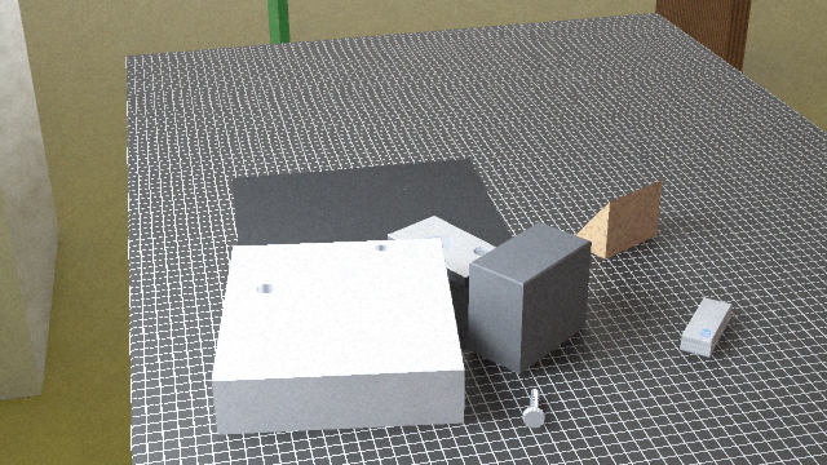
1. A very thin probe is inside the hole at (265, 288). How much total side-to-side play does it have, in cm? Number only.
1.4
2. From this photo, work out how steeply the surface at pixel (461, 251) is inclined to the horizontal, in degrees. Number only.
0
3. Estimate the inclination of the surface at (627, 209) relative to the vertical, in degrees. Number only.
0
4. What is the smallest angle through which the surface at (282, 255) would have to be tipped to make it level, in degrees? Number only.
0
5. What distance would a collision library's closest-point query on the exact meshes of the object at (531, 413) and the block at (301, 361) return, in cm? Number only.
3.9
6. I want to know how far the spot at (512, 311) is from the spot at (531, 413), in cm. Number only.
7.7
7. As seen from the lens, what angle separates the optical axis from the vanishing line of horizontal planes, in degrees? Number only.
28
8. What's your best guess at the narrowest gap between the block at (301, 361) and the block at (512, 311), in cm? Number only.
1.2
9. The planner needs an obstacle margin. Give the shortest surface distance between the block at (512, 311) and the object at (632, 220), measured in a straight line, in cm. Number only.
10.0
